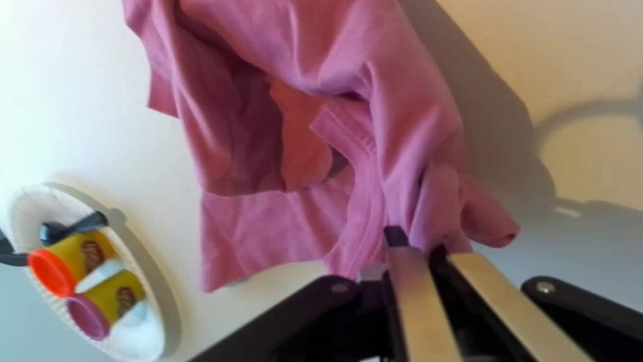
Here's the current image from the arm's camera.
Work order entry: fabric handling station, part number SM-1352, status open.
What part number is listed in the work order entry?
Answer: The part number listed is SM-1352.
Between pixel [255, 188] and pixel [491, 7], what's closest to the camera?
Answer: pixel [491, 7]
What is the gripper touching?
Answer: A piece of pink fabric
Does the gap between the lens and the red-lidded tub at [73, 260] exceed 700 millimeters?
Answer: no
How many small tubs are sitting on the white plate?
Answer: There are two tubs on the plate.
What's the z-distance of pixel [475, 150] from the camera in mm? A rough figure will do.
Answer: ~218 millimeters
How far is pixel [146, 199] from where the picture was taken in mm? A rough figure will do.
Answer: ~382 millimeters
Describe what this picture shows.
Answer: A gripper reaches into a crumpled pink garment on a pale surface, with a white plate holding two yellow tubs with colored lids off to the left.
